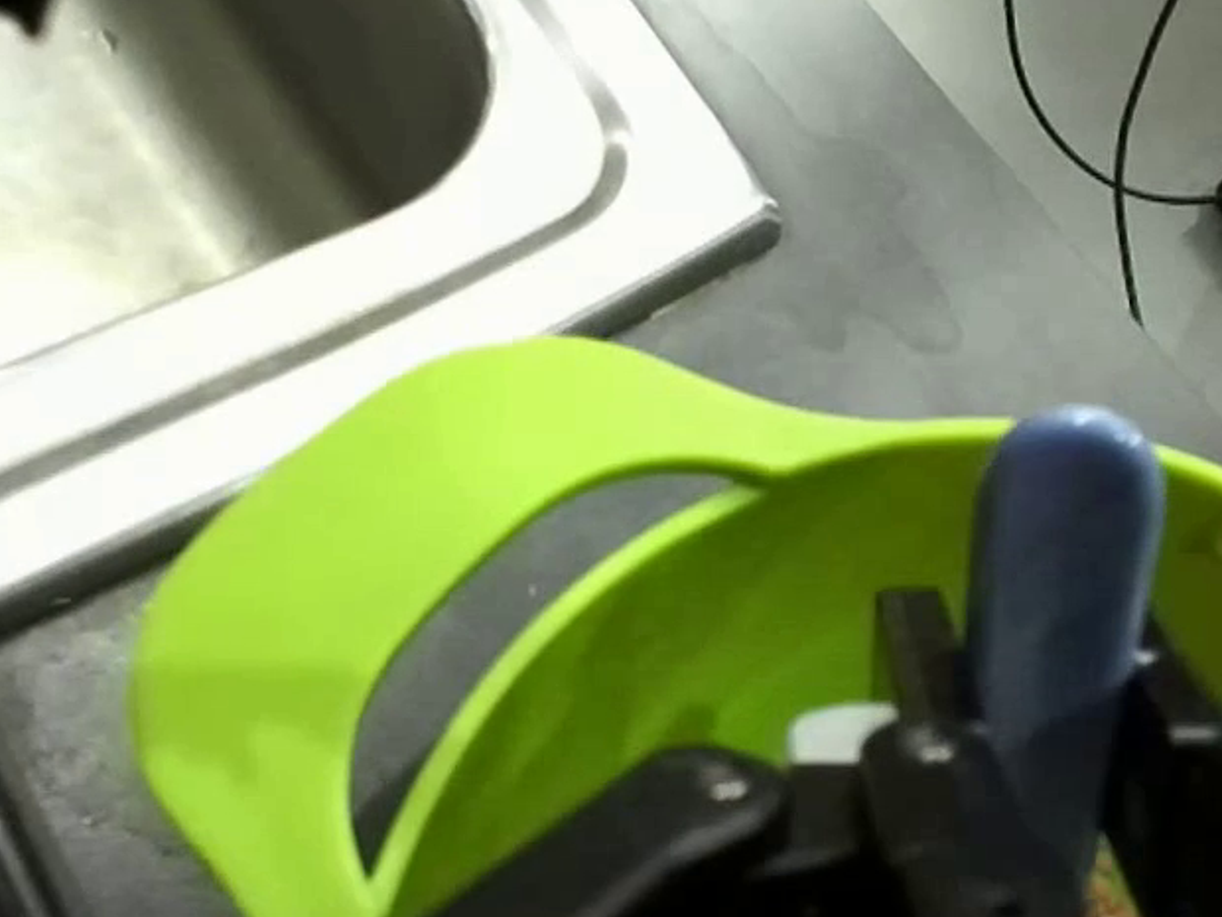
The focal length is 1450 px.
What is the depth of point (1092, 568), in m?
0.146
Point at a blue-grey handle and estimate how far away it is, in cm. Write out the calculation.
Location: (1075, 488)
Opposite edges: (968, 626), (1133, 654)
Size in pixels = sqrt((1133 - 968)^2 + (654 - 626)^2) = 167 px
Real size ≈ 1.7 cm
Depth = focal length * real size / size in pixels = 1450 * 1.7 / 167 = 14.8 cm
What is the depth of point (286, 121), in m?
0.417
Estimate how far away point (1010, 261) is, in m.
0.339
